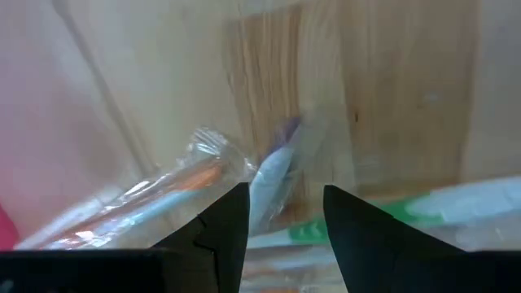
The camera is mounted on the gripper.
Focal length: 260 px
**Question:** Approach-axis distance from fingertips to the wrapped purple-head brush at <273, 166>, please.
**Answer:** 1.0 centimetres

